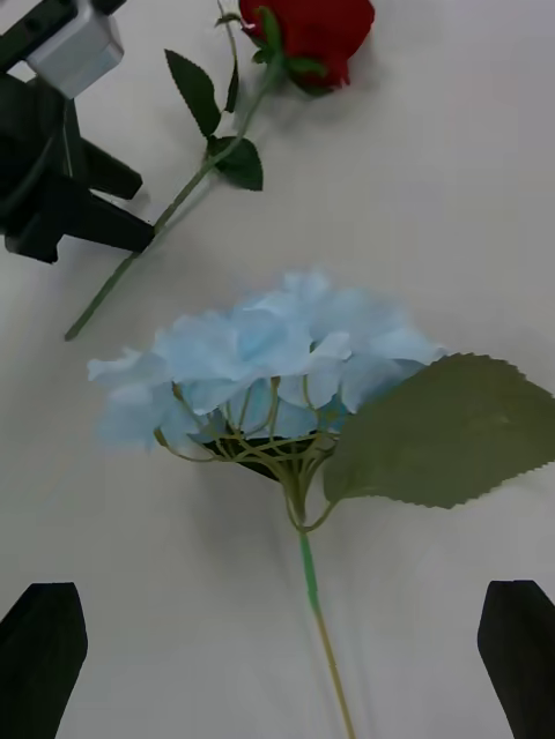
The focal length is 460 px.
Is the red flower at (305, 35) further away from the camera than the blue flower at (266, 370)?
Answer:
Yes.
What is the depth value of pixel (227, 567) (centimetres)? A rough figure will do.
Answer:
Seen from the camera, pixel (227, 567) lies at a depth of 26 cm.
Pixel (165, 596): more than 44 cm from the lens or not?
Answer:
No.
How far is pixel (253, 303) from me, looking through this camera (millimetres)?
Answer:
Pixel (253, 303) is at a depth of 177 mm.
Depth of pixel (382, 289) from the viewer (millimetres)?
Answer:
Pixel (382, 289) sits 267 mm from the camera.
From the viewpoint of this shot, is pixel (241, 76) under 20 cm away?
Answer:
No.
